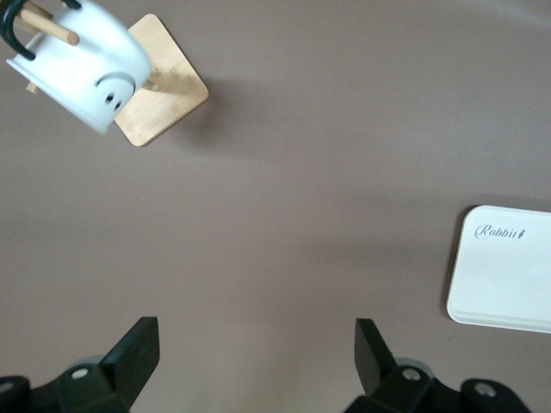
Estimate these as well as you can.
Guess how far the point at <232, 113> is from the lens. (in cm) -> Roughly 57.0 cm.
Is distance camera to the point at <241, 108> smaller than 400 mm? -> No.
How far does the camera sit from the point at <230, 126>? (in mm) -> Roughly 573 mm.
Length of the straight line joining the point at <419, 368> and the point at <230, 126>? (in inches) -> Roughly 20.5 in.
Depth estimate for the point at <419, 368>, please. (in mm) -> Roughly 107 mm.
